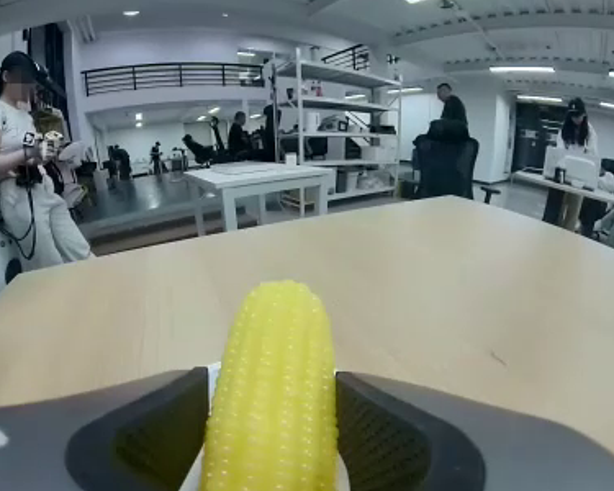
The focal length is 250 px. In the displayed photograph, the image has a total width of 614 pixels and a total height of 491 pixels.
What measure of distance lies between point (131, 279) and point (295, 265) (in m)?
0.206

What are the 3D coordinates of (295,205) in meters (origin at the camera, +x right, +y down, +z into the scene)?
(-0.158, -0.571, 3.484)

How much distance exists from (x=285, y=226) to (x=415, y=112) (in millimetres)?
6363

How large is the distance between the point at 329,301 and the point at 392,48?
5.190m

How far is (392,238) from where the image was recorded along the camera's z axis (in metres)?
0.379

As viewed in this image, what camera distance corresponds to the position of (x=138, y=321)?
193 mm

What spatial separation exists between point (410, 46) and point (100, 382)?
570.8 cm

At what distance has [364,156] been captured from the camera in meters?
3.804

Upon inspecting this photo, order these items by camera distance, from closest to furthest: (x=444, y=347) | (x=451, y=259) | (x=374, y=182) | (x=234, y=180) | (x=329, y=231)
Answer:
(x=444, y=347), (x=451, y=259), (x=329, y=231), (x=234, y=180), (x=374, y=182)

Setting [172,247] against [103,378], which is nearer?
[103,378]

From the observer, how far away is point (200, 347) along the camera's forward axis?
17.2 centimetres

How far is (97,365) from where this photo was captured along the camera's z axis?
140mm

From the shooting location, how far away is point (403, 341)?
18.4 cm

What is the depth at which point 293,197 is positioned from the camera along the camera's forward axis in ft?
11.328

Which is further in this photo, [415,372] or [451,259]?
[451,259]

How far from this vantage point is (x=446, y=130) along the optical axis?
5.879ft

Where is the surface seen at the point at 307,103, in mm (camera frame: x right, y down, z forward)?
(33, -1810, 2935)

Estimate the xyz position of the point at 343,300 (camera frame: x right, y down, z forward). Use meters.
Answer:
(0.035, 0.053, 0.235)

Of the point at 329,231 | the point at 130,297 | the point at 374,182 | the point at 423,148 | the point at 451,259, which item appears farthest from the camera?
the point at 374,182

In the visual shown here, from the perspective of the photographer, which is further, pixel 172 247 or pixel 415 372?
pixel 172 247

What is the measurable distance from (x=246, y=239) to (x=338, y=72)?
339.3cm

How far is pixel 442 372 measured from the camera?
15.3 centimetres

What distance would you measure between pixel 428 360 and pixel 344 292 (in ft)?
0.343
